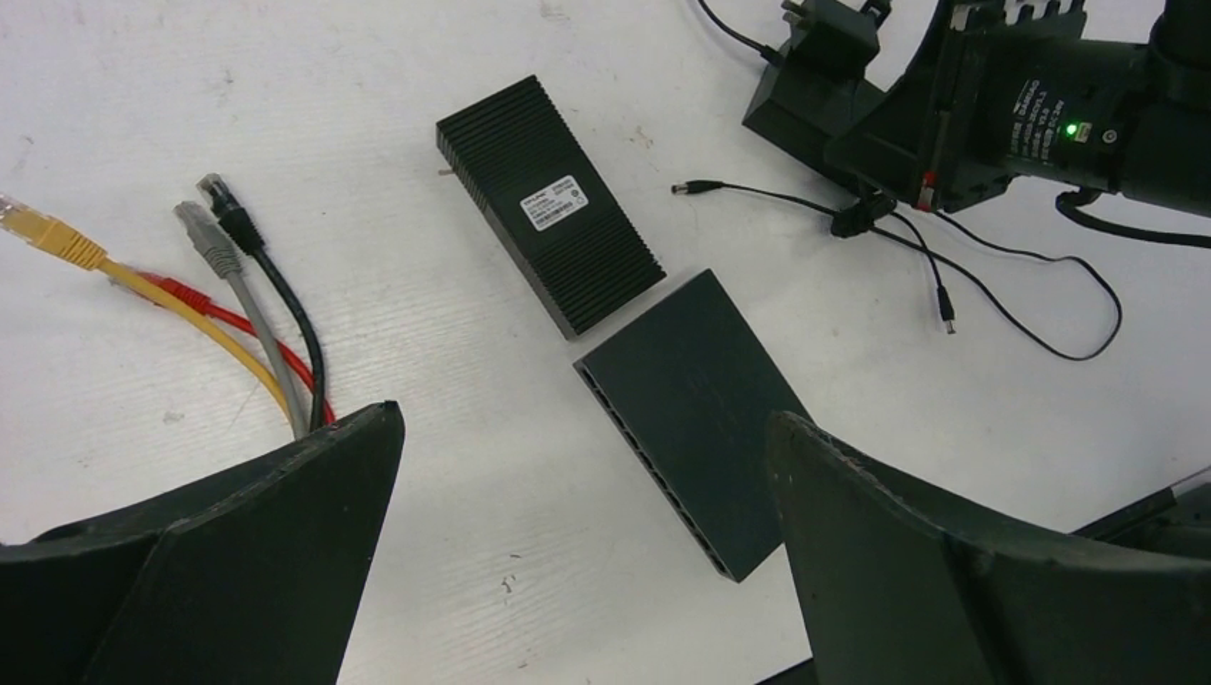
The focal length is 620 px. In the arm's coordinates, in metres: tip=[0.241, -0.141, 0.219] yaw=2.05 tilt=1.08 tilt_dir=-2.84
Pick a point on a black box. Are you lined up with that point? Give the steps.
Black box: at (687, 384)
Spot straight below the gripper: (480, 437)
Error right in the picture ≈ 0.115 m
Error up in the picture ≈ 0.032 m
Picture right, in the arm's axes = (cos(yaw), sin(yaw)) = (cos(2.05), sin(2.05)) = (-0.461, 0.887)
Picture up, in the arm's axes = (-sin(yaw), cos(yaw)) = (-0.887, -0.461)
Move = error right × picture right + error up × picture up = 0.115 × (-0.461, 0.887) + 0.032 × (-0.887, -0.461) = (-0.081, 0.087) m
Goal = tip + move = (0.241, -0.141) + (-0.081, 0.087) = (0.160, -0.054) m
Length of the move = √((-0.081)² + 0.087²) = 0.119 m
Lined up (within 0.02 m)? 0.119 ≥ 0.02, so no
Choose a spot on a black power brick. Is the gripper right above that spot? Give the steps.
Black power brick: at (510, 149)
Spot straight below the gripper: (480, 437)
Error right in the picture ≈ 0.007 m
Error up in the picture ≈ 0.160 m
Picture right, in the arm's axes = (cos(yaw), sin(yaw)) = (cos(2.05), sin(2.05)) = (-0.461, 0.887)
Picture up, in the arm's axes = (-sin(yaw), cos(yaw)) = (-0.887, -0.461)
Move = error right × picture right + error up × picture up = 0.007 × (-0.461, 0.887) + 0.160 × (-0.887, -0.461) = (-0.145, -0.068) m
Goal = tip + move = (0.241, -0.141) + (-0.145, -0.068) = (0.096, -0.209) m
Length of the move = √((-0.145)² + (-0.068)²) = 0.160 m
Lined up (within 0.02 m)? 0.160 ≥ 0.02, so no
